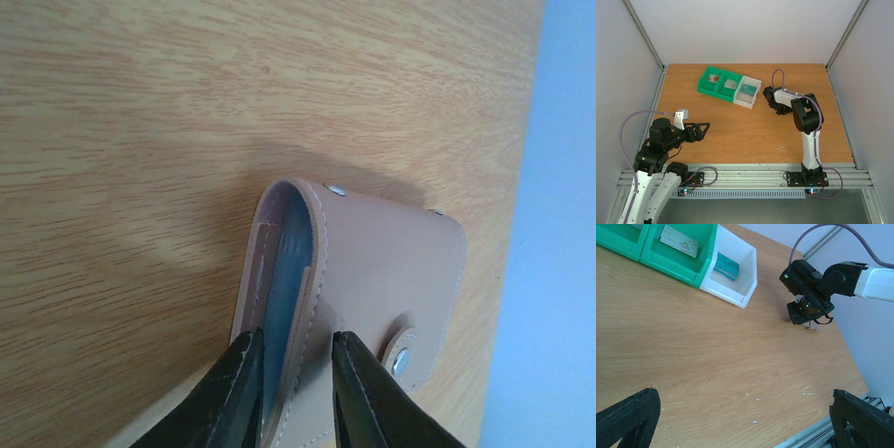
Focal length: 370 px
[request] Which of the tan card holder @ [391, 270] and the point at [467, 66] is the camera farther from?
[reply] point at [467, 66]
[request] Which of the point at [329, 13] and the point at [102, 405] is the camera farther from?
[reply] point at [329, 13]
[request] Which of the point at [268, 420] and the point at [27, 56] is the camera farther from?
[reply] point at [268, 420]
